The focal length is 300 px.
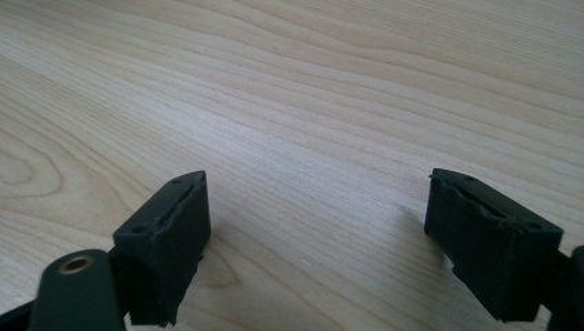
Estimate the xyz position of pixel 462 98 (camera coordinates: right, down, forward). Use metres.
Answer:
(0.076, -0.030, 0.133)

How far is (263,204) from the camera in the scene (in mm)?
109

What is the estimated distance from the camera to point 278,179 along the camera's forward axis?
4.48 inches

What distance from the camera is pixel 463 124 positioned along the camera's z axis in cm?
12.6

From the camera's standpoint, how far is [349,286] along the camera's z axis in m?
0.096

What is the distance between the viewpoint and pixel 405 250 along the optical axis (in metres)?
0.101

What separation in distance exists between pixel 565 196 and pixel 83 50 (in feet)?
0.727

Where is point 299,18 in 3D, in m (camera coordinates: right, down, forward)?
(0.004, -0.079, 0.161)

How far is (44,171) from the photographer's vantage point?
0.116 meters

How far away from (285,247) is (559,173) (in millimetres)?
110

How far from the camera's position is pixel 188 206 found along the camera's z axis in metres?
0.074

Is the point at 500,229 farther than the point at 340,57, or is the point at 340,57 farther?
the point at 340,57

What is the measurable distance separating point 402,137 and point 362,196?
33 millimetres

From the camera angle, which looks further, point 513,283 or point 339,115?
point 339,115

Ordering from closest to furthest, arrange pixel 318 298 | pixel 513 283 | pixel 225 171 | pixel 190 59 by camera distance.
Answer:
pixel 513 283, pixel 318 298, pixel 225 171, pixel 190 59

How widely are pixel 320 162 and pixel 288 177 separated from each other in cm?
1.4

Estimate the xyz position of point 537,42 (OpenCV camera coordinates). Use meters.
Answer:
(0.126, -0.063, 0.152)

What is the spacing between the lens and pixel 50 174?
11.5 centimetres

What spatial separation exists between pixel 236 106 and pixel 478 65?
0.385 feet

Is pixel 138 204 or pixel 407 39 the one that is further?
pixel 407 39

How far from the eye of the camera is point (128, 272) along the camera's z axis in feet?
0.195

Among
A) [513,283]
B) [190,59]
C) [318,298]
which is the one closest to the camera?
[513,283]

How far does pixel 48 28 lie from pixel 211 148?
0.405ft
